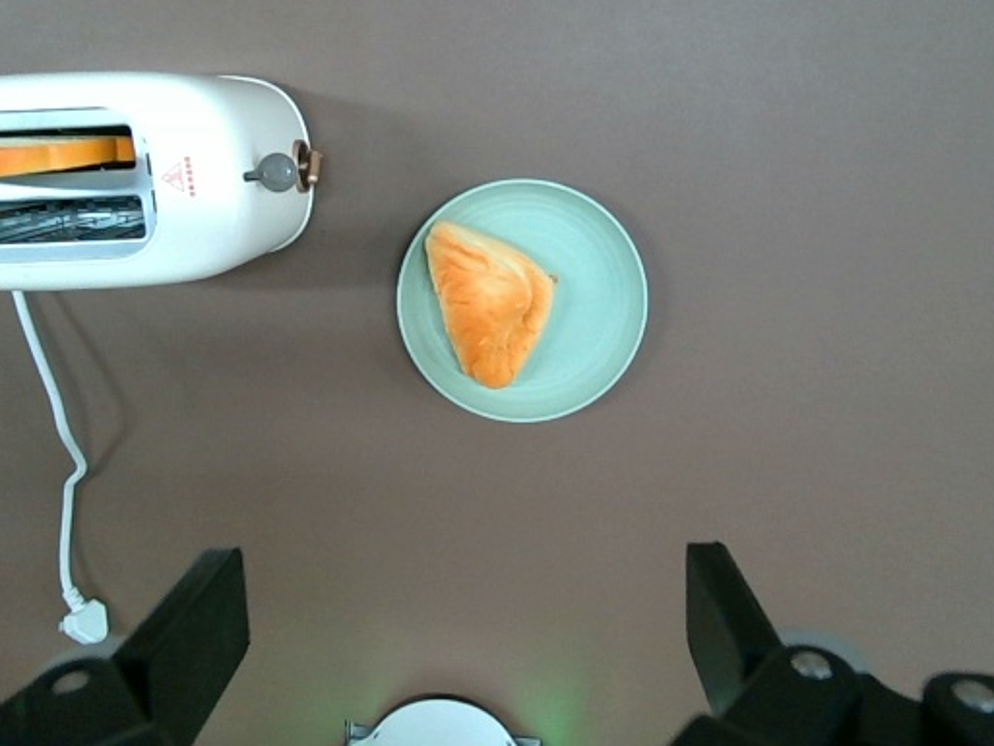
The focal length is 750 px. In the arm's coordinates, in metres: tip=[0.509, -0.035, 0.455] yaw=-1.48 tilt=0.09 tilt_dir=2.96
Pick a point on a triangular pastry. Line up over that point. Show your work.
Triangular pastry: pixel (497, 295)
Going straight down, the gripper lands at: (522, 229)
Error right in the image ≈ -0.019 m
Error up in the image ≈ -0.043 m
Image right, in the arm's axes = (cos(yaw), sin(yaw)) = (cos(-1.48), sin(-1.48)) = (0.091, -0.996)
Image up, in the arm's axes = (-sin(yaw), cos(yaw)) = (0.996, 0.091)
Move = error right × image right + error up × image up = -0.019 × (0.091, -0.996) + (-0.043) × (0.996, 0.091) = (-0.045, 0.015) m
Target = tip + move = (0.509, -0.035) + (-0.045, 0.015) = (0.464, -0.020) m
Length of the move = √((-0.045)² + 0.015²) = 0.047 m
Lined up before moving (within 0.02 m)? 0.047 ≥ 0.02, so no
